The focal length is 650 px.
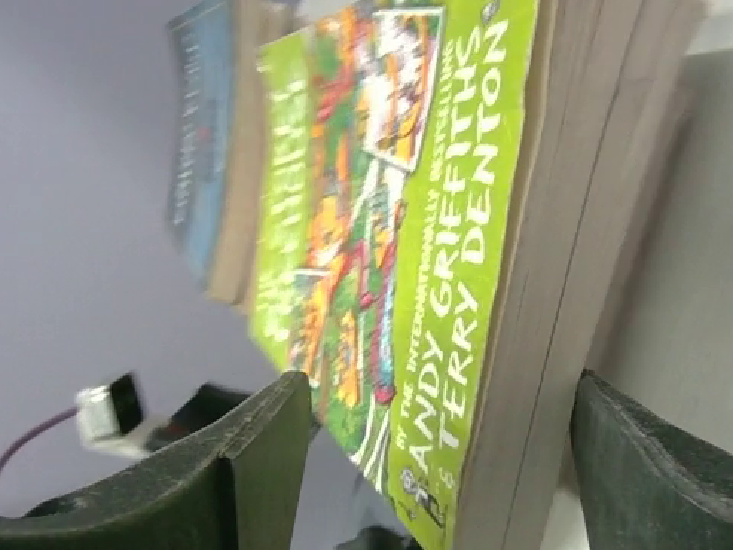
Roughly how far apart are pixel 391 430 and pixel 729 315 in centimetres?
8.5

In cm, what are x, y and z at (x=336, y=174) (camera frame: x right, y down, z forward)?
(-0.9, -3.3, 21.8)

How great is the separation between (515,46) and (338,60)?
0.10 metres

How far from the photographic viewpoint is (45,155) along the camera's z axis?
2.580 ft

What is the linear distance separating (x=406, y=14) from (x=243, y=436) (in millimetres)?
121

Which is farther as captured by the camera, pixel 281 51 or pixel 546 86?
pixel 281 51

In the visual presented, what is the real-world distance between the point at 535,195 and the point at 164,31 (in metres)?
0.77

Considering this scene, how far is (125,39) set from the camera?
0.79 m

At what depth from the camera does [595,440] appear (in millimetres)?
117

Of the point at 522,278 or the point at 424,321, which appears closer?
the point at 522,278

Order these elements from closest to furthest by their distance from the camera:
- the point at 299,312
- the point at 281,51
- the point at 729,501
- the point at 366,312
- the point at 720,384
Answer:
the point at 729,501 < the point at 720,384 < the point at 366,312 < the point at 299,312 < the point at 281,51

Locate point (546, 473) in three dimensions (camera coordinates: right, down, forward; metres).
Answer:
(0.042, 0.046, 0.144)

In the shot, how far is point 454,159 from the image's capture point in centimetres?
14.9

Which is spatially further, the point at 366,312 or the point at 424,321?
the point at 366,312

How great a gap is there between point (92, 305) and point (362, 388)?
731 mm

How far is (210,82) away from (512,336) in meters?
0.28

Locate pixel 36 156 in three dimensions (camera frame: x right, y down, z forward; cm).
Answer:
(-36.8, -13.2, 78.4)

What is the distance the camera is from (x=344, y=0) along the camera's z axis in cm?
39.9

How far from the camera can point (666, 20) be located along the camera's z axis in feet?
0.42

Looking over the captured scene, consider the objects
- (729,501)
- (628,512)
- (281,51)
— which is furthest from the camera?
(281,51)

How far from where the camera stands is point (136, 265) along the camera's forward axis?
0.84 m

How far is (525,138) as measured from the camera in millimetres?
128

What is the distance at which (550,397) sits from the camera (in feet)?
0.45
